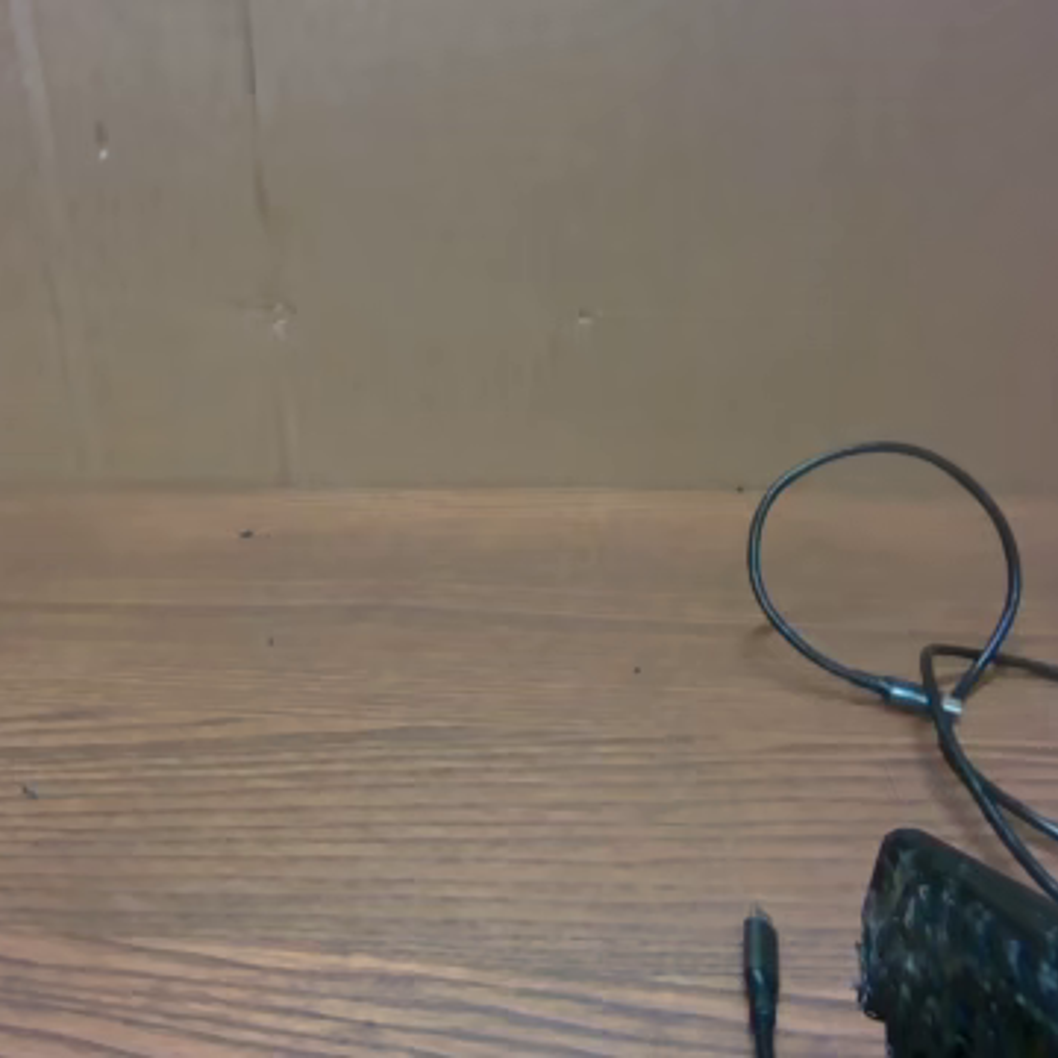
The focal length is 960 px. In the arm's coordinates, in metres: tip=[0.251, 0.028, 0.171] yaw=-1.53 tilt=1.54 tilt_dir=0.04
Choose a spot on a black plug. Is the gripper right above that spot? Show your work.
Black plug: at (756, 930)
Going straight down, the gripper lands: below the image
Gap right in the image ≈ 0.104 m
Gap up in the image ≈ 0.147 m
Image right, in the arm's axes = (cos(yaw), sin(yaw)) = (cos(-1.53), sin(-1.53)) = (0.041, -0.999)
Image up, in the arm's axes = (-sin(yaw), cos(yaw)) = (0.999, 0.041)
Move = gap right * image right + gap up * image up = 0.104 * (0.041, -0.999) + 0.147 * (0.999, 0.041) = (0.151, -0.098) m
Goal = tip + move = (0.251, 0.028) + (0.151, -0.098) = (0.402, -0.070) m
Distance to move = sqrt(0.151^2 + (-0.098)^2) = 0.180 m
Lined up (within 0.02 m)? 0.180 >= 0.02, so no
